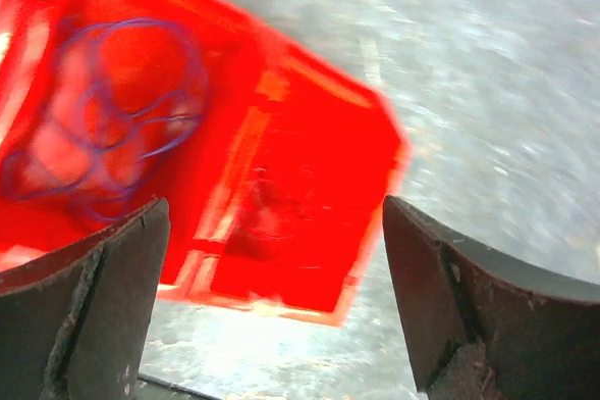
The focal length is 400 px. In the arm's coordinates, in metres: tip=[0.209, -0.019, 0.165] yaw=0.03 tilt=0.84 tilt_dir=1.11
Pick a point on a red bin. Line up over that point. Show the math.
Red bin: at (294, 176)
Going straight down, the gripper lands at: (190, 162)
Gap right in the picture ≈ 0.097 m
Gap up in the picture ≈ -0.026 m
Picture right, in the arm's axes = (cos(yaw), sin(yaw)) = (cos(0.03), sin(0.03)) = (1.000, 0.030)
Picture up, in the arm's axes = (-sin(yaw), cos(yaw)) = (-0.030, 1.000)
Move = gap right × picture right + gap up × picture up = 0.097 × (1.000, 0.030) + (-0.026) × (-0.030, 1.000) = (0.098, -0.023) m
Target = tip + move = (0.209, -0.019) + (0.098, -0.023) = (0.307, -0.042) m
Length of the move = √(0.098² + (-0.023)²) = 0.101 m
Already lined up (within 0.02 m)? 0.101 ≥ 0.02, so no
